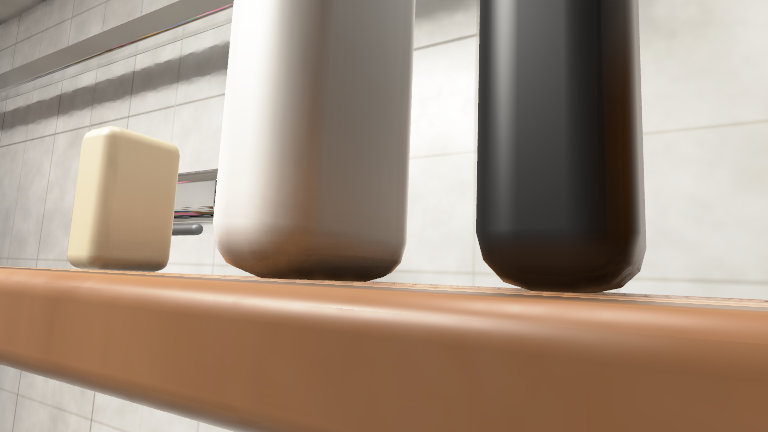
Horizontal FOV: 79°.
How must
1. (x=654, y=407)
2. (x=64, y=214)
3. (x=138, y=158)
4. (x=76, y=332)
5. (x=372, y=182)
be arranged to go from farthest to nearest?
(x=64, y=214) > (x=138, y=158) > (x=372, y=182) > (x=76, y=332) > (x=654, y=407)

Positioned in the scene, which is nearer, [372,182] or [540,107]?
[540,107]

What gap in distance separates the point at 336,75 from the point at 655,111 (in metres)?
0.751

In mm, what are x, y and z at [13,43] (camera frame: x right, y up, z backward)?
(-1745, 812, -2204)

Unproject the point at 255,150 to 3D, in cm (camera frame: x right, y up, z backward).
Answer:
(-5.8, 3.0, -21.2)

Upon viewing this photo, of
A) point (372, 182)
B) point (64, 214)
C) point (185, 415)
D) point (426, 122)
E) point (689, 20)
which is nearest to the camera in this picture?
point (185, 415)

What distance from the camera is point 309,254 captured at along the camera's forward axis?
0.710 ft

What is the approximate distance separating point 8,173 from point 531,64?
251.8cm

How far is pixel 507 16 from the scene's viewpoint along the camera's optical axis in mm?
180

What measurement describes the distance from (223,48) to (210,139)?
28.1cm

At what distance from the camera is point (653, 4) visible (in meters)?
0.820

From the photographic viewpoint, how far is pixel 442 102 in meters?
1.005

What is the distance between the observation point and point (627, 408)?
73mm

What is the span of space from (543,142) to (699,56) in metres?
0.802

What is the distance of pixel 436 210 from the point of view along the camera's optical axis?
3.204ft

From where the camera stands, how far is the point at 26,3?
2.118 meters

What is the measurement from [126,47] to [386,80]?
138.6 cm

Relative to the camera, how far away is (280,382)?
109mm

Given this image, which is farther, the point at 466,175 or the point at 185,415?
the point at 466,175

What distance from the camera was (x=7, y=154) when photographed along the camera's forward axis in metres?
2.068

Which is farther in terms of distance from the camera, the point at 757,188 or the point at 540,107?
the point at 757,188

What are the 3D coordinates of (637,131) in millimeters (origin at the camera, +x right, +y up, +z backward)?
(92, 31, -170)

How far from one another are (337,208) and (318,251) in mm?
24
